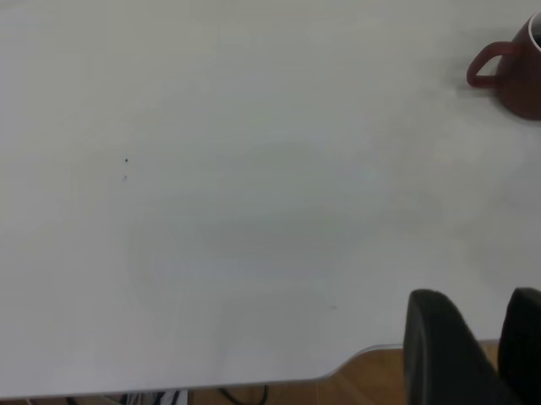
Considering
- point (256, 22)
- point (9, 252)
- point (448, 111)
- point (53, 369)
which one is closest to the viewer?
point (53, 369)

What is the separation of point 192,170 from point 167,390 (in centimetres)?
22.3

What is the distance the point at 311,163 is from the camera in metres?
0.553

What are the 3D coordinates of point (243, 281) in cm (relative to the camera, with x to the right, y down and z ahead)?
(-3.2, 7.0, 49.6)

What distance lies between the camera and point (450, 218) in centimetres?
51.6

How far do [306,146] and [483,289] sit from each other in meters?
0.229

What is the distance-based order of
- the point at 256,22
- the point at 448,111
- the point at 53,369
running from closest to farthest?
the point at 53,369
the point at 448,111
the point at 256,22

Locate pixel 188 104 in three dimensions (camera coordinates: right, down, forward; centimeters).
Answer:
(-10.1, -12.1, 59.6)

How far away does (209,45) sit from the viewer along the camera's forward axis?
0.635 meters

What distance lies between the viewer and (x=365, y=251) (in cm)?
50.4

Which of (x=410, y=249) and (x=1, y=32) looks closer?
(x=410, y=249)

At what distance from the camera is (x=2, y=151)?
22.74 inches

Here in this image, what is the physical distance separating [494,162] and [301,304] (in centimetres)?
25.3

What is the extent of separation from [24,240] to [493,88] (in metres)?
0.522

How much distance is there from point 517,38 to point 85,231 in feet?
1.560

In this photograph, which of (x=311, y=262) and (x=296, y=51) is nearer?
(x=311, y=262)

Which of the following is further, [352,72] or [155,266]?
[352,72]

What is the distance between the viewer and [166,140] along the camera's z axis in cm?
57.5

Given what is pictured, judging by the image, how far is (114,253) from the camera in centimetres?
51.6

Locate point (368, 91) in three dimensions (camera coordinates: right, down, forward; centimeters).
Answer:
(10.5, -13.4, 59.3)

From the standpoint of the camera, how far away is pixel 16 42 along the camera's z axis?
2.140ft

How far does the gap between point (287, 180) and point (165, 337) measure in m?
0.200

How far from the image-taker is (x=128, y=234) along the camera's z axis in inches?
20.64
